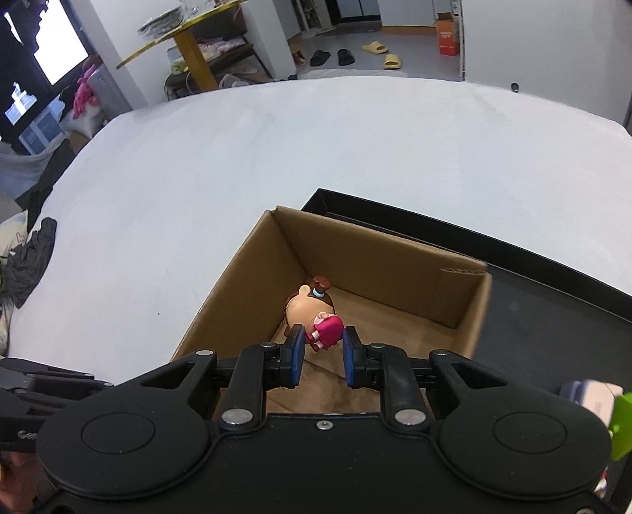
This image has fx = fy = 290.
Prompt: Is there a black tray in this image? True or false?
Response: True

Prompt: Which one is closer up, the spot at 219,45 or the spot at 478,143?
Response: The spot at 478,143

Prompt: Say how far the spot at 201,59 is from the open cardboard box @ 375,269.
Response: 1.186 m

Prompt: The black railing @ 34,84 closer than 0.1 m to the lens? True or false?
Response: Not in view

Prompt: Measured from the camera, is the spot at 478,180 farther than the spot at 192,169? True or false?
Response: False

